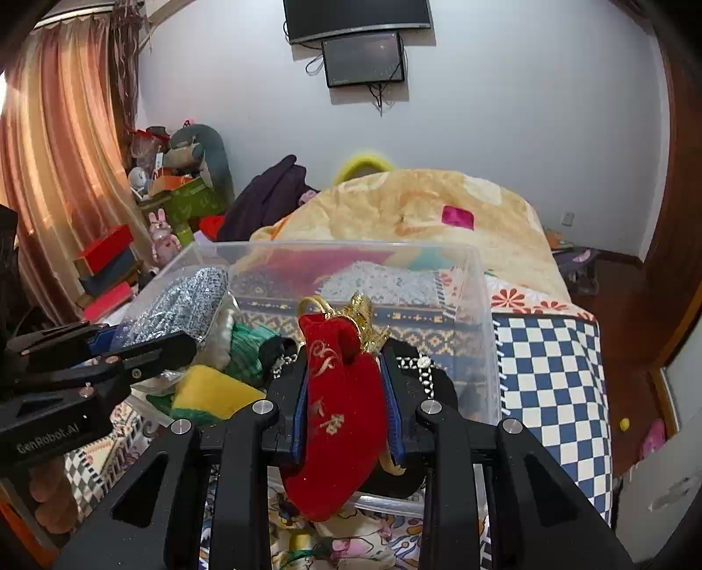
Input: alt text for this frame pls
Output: Black gripper jaws hold a red pouch over a clear plastic bin of assorted items in a bedroom.
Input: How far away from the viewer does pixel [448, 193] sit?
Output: 647 millimeters.
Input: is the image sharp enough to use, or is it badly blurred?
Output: It's reasonably sharp, with only some softness and wide-angle distortion.
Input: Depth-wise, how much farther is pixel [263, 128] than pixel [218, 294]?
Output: 1208 millimeters.
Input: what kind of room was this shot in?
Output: It looks like a lived-in bedroom, with a bed, striped curtains and a wall-mounted screen.
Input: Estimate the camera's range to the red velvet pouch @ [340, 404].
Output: 81 millimeters.
